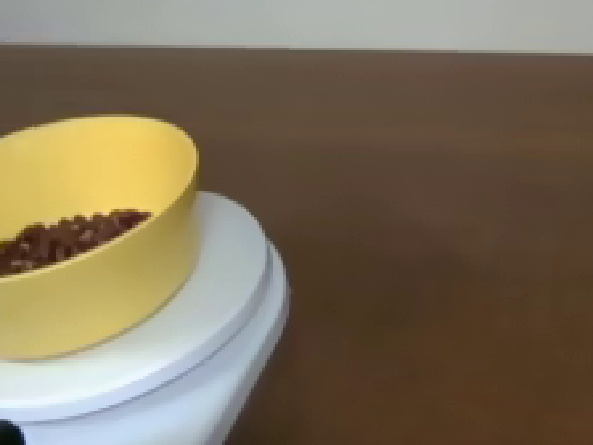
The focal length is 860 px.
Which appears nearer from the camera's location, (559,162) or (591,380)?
(591,380)

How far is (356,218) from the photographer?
0.459 m

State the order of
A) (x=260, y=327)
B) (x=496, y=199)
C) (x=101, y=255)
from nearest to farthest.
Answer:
(x=101, y=255) < (x=260, y=327) < (x=496, y=199)

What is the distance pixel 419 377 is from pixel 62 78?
0.443 m

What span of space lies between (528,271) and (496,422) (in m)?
0.094

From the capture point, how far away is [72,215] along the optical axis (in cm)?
41.2

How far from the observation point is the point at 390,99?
1.880 feet

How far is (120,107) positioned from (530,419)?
40.5 centimetres

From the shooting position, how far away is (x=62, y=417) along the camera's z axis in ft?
1.081

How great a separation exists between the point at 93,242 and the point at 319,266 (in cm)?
10.6

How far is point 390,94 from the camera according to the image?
58.1 centimetres

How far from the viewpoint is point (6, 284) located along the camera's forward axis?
0.997ft

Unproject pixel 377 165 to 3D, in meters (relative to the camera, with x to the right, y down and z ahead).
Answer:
(0.049, -0.033, 0.502)

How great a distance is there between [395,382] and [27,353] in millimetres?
137

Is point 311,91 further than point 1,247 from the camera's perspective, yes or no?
Yes

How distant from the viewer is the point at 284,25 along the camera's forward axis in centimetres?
66.8

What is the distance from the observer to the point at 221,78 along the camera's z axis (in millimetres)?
646

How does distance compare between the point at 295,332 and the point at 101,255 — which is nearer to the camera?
the point at 101,255

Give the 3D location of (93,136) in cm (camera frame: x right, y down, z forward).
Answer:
(-8.7, -3.9, 40.0)

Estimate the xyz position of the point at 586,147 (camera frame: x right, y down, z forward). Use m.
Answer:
(0.169, -0.043, 0.481)

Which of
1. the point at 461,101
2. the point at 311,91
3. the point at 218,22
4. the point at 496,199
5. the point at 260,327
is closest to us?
the point at 260,327

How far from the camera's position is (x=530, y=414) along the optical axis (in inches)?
12.71

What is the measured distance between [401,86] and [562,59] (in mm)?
118
